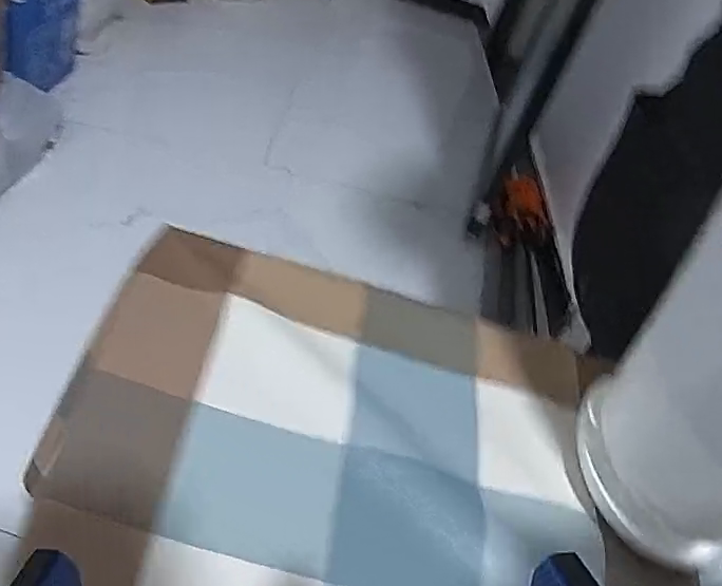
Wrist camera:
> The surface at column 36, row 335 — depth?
That's 74.2 centimetres.
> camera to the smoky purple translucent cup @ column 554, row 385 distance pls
I don't see any smoky purple translucent cup in this image.
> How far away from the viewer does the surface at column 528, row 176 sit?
Roughly 130.0 centimetres from the viewpoint.
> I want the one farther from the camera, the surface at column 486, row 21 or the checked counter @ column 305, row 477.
The surface at column 486, row 21 sits farther back.
